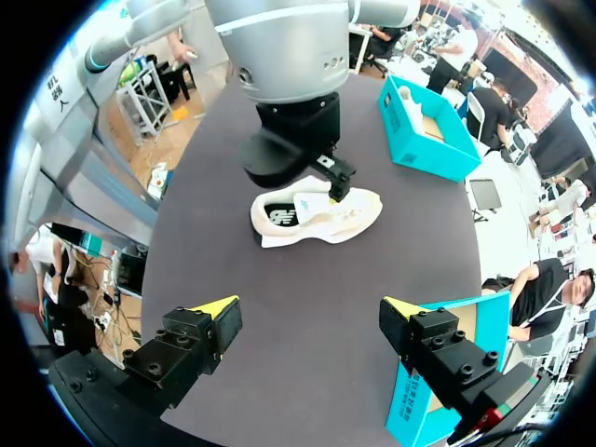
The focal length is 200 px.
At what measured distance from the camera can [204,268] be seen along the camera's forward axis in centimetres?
38.4

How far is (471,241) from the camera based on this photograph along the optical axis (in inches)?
19.21

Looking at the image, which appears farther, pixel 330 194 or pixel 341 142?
pixel 341 142

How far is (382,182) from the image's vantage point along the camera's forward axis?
507 millimetres

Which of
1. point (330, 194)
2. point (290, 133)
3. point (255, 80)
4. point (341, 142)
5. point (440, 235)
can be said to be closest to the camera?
point (255, 80)

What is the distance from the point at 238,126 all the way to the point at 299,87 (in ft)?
1.71

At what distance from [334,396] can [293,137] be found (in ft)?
1.61

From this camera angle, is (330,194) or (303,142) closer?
(303,142)

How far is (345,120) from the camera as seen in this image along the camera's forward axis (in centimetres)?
57.9

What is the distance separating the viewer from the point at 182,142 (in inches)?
54.54

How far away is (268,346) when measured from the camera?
1.140ft

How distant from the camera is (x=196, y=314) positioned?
0.07 metres

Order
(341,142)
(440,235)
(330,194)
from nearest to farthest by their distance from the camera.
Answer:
(330,194), (440,235), (341,142)

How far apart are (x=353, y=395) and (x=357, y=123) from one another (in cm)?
78.4

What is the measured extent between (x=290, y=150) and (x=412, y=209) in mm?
431

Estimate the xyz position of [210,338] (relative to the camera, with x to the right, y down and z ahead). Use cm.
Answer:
(-4.5, 4.9, 6.9)

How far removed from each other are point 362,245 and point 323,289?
135 millimetres

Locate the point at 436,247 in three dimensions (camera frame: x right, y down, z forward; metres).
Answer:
(0.344, 0.050, 0.463)

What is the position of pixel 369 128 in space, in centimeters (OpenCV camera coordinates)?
(19.4, -34.2, 58.0)

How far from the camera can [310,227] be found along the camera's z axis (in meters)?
0.38

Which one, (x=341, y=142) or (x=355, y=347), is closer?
(x=355, y=347)

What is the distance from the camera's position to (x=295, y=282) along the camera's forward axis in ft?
1.31

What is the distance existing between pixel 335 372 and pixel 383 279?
23.9cm
